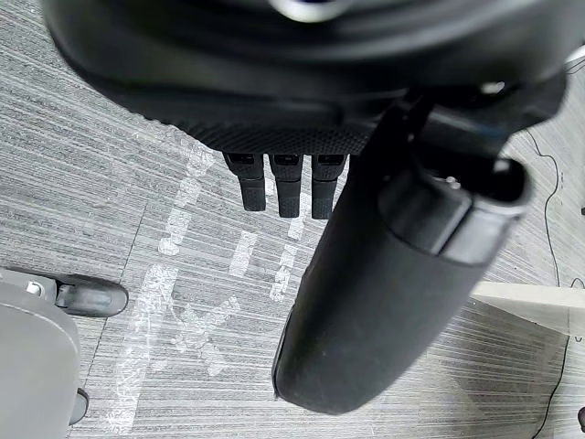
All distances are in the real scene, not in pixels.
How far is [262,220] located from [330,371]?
0.62m

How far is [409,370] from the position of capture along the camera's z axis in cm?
91.6

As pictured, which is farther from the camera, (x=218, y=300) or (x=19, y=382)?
(x=218, y=300)

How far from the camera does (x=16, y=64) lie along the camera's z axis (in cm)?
42.7

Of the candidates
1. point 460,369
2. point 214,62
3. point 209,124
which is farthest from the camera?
point 460,369

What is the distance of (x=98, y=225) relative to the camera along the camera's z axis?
1.596 feet

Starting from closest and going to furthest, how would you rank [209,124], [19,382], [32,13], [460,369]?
[209,124]
[19,382]
[32,13]
[460,369]

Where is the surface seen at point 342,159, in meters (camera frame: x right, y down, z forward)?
(0.016, -0.030, 0.115)

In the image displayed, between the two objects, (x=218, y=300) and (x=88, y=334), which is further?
(x=218, y=300)

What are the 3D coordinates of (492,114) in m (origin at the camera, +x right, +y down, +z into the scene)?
(0.030, -0.019, 0.044)

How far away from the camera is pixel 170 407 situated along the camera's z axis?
0.56 m

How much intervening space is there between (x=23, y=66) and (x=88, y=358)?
1.666 ft

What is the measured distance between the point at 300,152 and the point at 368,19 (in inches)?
1.99

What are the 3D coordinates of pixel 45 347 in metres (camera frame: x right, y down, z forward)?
(-0.173, 0.077, 0.179)

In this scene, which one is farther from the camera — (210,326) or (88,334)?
(210,326)

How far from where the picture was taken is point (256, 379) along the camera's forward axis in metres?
0.65

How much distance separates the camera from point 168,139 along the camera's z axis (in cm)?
55.1

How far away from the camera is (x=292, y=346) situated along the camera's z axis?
0.225ft

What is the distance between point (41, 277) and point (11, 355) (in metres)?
0.37

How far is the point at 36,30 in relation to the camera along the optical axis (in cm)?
44.1

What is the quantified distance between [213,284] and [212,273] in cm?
2.5

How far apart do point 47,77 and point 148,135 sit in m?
0.17

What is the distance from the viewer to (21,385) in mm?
165
